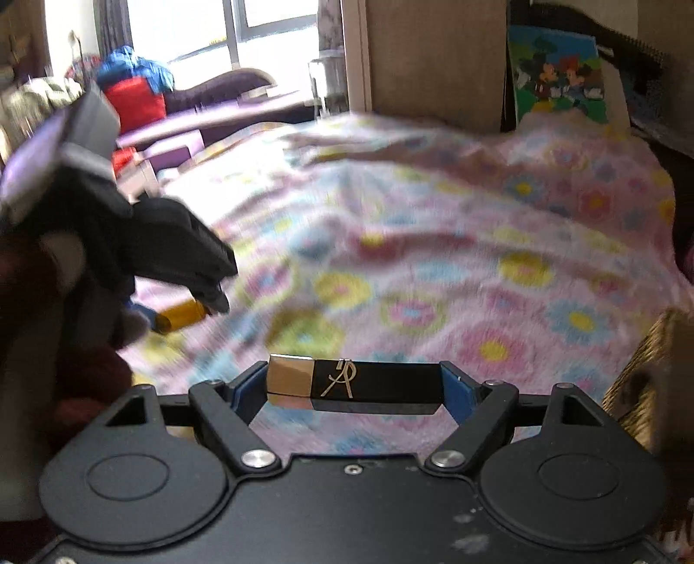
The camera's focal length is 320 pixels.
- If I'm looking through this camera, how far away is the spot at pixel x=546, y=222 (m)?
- The spot at pixel x=546, y=222 sits about 0.384 meters away.
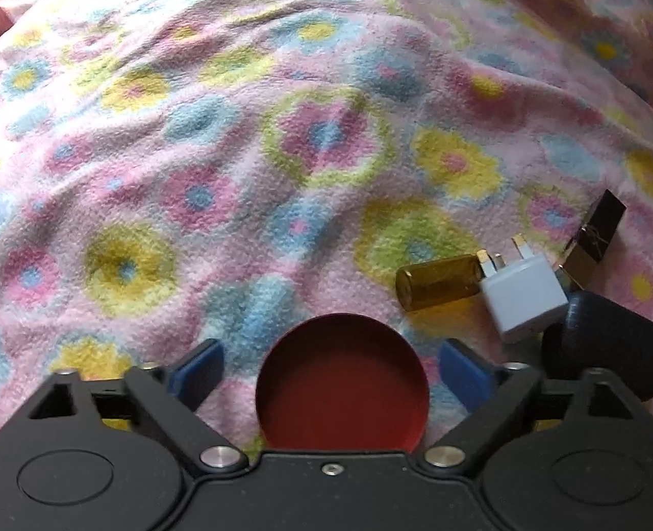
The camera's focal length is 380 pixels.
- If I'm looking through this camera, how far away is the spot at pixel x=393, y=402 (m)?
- The spot at pixel x=393, y=402 sits about 0.126 meters away.
